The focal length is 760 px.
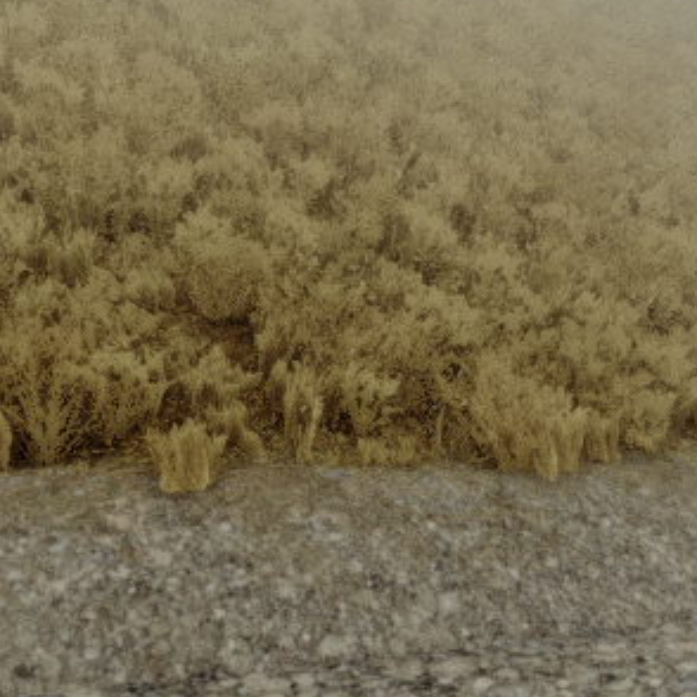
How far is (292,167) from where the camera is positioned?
6.65 meters

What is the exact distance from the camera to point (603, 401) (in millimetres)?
5184

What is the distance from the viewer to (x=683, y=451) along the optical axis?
5118 mm

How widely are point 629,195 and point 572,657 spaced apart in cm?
636

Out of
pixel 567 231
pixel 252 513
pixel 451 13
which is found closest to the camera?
pixel 252 513

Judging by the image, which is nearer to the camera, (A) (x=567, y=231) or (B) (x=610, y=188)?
(A) (x=567, y=231)

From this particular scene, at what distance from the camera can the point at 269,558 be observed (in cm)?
329

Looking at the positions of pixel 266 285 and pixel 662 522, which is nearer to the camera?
pixel 662 522

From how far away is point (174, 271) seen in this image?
16.3 feet

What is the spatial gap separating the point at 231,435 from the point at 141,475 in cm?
76

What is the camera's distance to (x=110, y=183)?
18.1 feet

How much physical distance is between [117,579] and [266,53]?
22.1ft

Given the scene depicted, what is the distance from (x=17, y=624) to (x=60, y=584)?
0.21 m

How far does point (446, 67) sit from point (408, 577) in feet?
23.0

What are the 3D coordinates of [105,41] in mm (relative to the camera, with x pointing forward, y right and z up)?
(7063, -2280, 2881)

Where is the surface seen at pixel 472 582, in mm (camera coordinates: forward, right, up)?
(3468, 565, -1061)

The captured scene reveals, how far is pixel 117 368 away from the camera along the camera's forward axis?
12.9 feet

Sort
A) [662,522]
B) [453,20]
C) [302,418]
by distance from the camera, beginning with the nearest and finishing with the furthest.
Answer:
1. [662,522]
2. [302,418]
3. [453,20]

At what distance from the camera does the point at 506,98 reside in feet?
29.3

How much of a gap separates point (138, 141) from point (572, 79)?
276 inches

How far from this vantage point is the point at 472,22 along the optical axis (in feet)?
42.1

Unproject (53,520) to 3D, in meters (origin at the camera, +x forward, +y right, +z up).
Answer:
(3.20, -1.25, -0.72)

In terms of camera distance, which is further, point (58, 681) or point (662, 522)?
point (662, 522)
